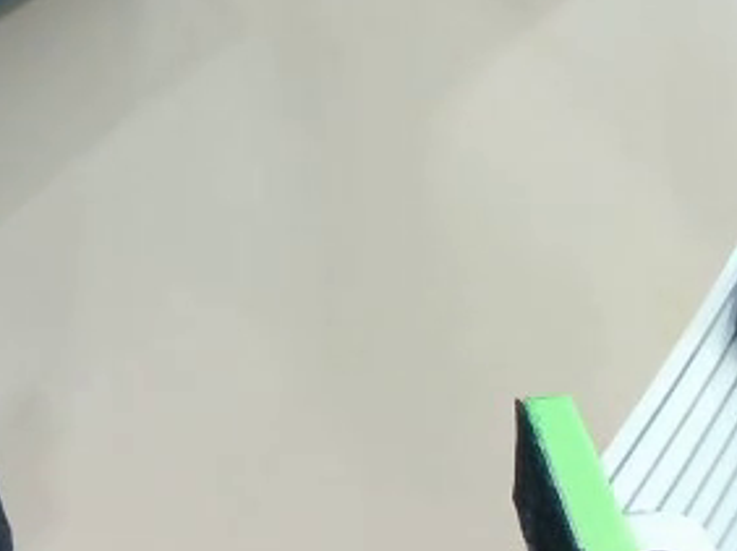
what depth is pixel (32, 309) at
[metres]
Roughly 0.372 metres from the viewpoint.
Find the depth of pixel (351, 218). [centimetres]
Roughly 46.3 centimetres.
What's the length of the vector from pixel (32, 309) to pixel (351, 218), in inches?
Roughly 6.4 inches in a straight line.
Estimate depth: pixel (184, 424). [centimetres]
40.3 centimetres.
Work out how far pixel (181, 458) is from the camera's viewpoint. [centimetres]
Approximately 40.1 centimetres.
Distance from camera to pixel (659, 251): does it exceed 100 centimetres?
No
